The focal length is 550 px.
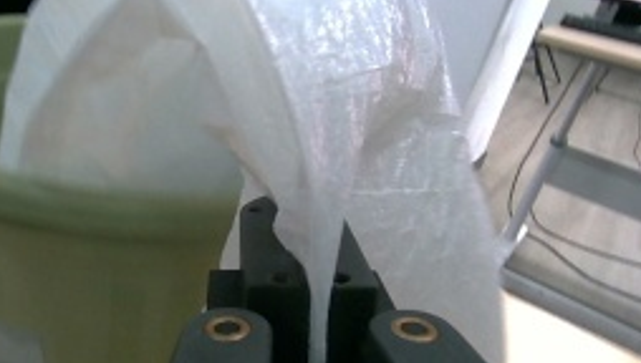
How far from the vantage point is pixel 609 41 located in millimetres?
1500

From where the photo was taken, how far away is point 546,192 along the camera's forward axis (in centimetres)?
249.8

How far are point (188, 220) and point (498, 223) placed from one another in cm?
206.2

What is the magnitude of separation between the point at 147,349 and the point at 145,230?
5.8cm

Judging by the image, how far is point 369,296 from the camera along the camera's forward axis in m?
0.080

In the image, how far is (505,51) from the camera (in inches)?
74.63

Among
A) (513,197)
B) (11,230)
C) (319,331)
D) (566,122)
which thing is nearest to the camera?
(319,331)

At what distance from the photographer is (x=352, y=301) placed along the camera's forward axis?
8.0 centimetres

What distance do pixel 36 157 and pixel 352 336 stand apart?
128 millimetres

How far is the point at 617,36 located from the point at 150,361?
1671 millimetres

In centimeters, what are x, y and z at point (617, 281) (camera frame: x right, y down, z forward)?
(96.3, 33.2, 194.7)

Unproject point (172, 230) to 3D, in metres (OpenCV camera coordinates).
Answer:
(-0.044, 0.015, 0.159)

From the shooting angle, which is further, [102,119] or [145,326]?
[145,326]

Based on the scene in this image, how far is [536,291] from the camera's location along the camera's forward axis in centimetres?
176.4

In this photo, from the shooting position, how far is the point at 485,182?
241.5 centimetres

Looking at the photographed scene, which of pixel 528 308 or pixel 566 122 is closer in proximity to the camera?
pixel 528 308

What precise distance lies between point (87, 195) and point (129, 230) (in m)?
0.016

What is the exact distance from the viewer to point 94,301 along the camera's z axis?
0.565ft

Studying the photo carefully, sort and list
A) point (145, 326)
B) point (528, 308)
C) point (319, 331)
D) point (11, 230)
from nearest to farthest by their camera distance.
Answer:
1. point (319, 331)
2. point (11, 230)
3. point (145, 326)
4. point (528, 308)

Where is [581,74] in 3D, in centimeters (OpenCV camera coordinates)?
(74.8, -30.9, 173.7)

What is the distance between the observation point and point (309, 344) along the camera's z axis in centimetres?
8.0

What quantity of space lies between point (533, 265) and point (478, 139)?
58.5 cm

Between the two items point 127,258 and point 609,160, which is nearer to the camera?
point 127,258
